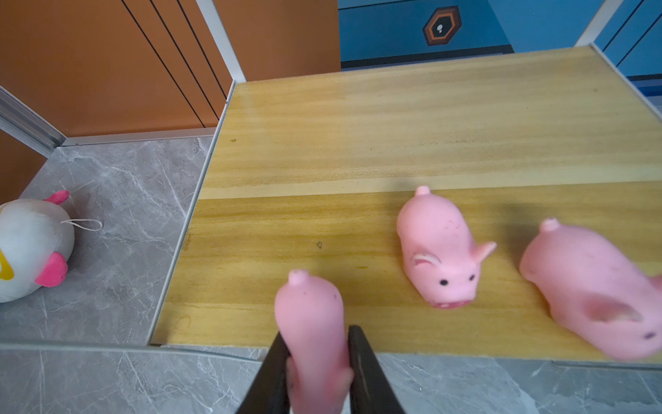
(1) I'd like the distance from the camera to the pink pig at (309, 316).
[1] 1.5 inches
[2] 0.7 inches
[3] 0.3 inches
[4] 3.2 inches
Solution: 4
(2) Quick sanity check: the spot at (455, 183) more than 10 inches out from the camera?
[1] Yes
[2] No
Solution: 2
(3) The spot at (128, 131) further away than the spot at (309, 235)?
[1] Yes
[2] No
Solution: 1
